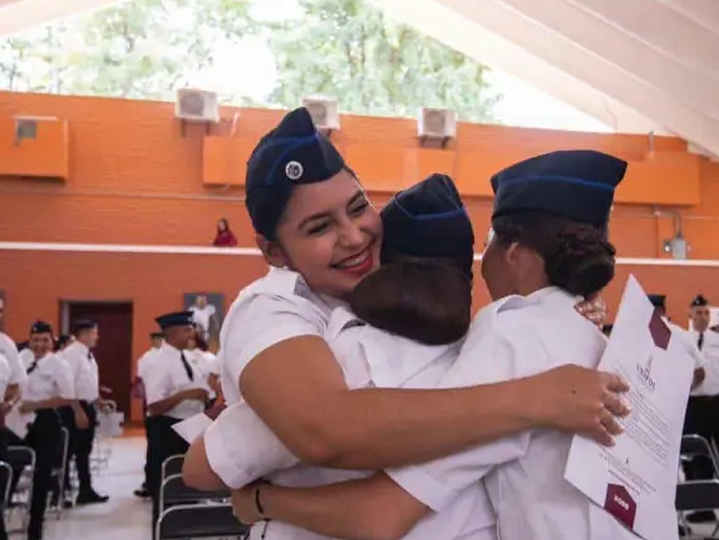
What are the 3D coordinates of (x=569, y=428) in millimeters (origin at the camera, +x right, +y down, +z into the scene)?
(270, 204, 1030)

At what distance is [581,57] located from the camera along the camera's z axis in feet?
53.3

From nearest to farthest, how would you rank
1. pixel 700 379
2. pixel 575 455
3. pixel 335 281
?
pixel 575 455
pixel 335 281
pixel 700 379

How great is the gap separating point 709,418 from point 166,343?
4901 mm

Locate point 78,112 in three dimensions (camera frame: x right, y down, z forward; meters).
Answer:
(-5.43, -3.04, 16.12)

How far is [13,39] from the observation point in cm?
1980

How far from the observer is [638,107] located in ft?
55.0

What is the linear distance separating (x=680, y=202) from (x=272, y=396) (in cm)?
1839

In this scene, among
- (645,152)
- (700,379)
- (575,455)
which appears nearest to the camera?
(575,455)

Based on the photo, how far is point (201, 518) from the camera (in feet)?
12.0

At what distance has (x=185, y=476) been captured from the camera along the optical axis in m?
1.19

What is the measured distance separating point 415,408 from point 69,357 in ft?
23.3

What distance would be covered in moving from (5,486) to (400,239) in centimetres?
464

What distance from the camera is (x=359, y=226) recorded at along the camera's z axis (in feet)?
4.33

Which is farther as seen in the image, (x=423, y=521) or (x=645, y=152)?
(x=645, y=152)

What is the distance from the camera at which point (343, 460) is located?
1.05 meters

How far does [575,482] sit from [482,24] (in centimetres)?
1650

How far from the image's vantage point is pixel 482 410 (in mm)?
1031

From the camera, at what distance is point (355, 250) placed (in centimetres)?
131

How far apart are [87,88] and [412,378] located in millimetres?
21030

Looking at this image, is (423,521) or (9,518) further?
(9,518)

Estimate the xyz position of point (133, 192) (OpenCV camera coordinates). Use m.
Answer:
(-4.39, -1.50, 16.15)

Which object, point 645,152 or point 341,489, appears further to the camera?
point 645,152
